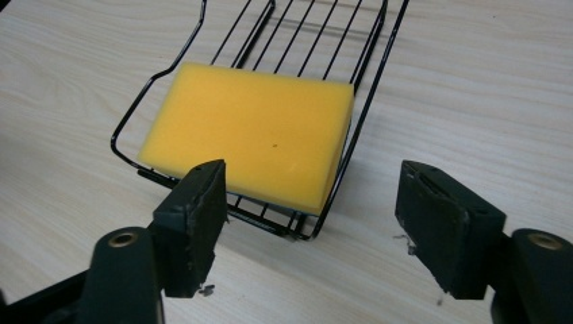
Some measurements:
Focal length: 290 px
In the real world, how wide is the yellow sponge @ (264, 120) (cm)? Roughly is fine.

7 centimeters

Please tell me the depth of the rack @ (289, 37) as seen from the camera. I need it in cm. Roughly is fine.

27 centimeters

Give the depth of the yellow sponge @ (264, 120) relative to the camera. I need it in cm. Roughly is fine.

16 centimeters

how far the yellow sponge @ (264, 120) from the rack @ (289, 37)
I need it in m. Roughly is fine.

0.14 meters

